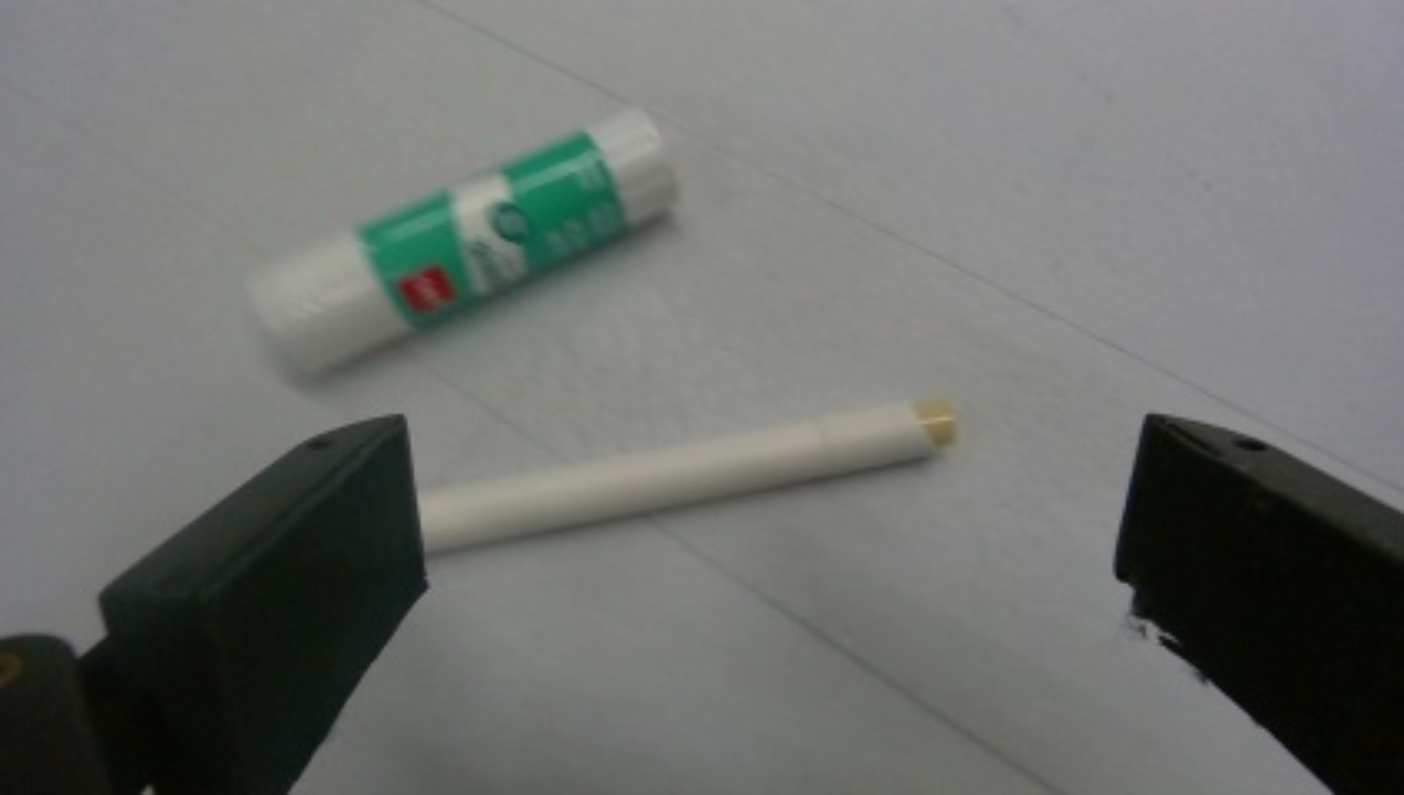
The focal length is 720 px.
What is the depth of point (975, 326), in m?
0.172
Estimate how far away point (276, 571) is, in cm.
6.4
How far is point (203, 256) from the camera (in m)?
0.190
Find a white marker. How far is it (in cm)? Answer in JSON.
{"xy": [504, 508], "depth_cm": 15.2}
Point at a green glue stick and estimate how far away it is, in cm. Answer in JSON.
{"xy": [372, 286], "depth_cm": 15.9}
